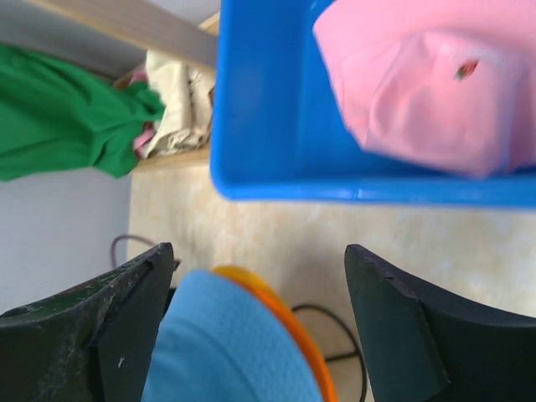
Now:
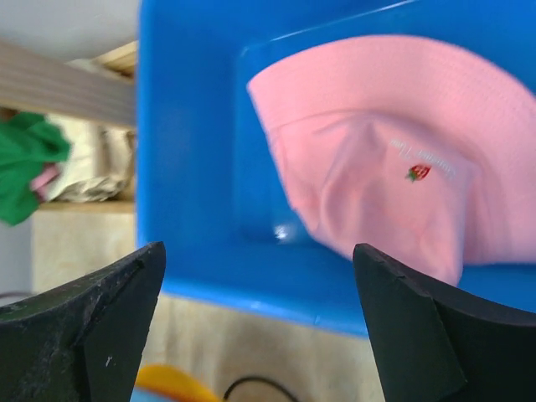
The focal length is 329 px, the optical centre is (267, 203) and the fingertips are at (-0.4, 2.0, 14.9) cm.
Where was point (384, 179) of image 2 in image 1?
[433, 84]
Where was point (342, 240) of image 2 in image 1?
[389, 140]
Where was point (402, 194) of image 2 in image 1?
[449, 94]
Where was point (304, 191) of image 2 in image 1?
[359, 112]
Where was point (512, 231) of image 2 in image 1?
out of view
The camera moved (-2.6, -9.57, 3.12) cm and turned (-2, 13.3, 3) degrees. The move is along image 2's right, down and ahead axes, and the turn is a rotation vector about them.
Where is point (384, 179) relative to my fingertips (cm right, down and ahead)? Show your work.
In image 1: (433, 84)
Lens distortion: small
Without the rotation = (433, 84) rotated by (2, -13.3, -3) degrees = (341, 75)
Parallax in y = 75 - 179 = -104 px
Pixels from centre = 75 - 203 = -128 px
Depth = (focal length * move down - pixels from centre * move ahead) / parallax = (329 * (-9.57) - (-128) * 3.12) / (-104) = (-3148.53 - (-399.36)) / (-104) = -2749.17 / (-104) = 26.4 cm
Right of the camera = (x - centre x) * depth / focal length = (384 - 267) * 26.4 / 329 = 9.4 cm
Down from the camera = (y - centre y) * depth / focal length = (179 - 203) * 26.4 / 329 = -1.9 cm
From the fingertips = (right, down, depth) - fingertips = (9.4, -1.9, 26.4) - (-0.4, 2.0, 14.9) = (9.8, -3.9, 11.5) cm
Between the fingers? no
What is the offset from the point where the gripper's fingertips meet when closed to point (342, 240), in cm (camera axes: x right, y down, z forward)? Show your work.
In image 1: (389, 140)
Lens distortion: small
Without the rotation = (389, 140) rotated by (2, -13.3, -3) degrees = (305, 128)
Parallax in y = 128 - 240 = -112 px
Pixels from centre = 128 - 203 = -75 px
Depth = (focal length * move down - pixels from centre * move ahead) / parallax = (329 * (-9.57) - (-75) * 3.12) / (-112) = (-3148.53 - (-234)) / (-112) = -2914.53 / (-112) = 26.0 cm
Right of the camera = (x - centre x) * depth / focal length = (342 - 267) * 26.0 / 329 = 5.9 cm
Down from the camera = (y - centre y) * depth / focal length = (240 - 203) * 26.0 / 329 = 2.9 cm
From the fingertips = (right, down, depth) - fingertips = (5.9, 2.9, 26.0) - (-0.4, 2.0, 14.9) = (6.3, 0.9, 11.1) cm
Between the fingers? no
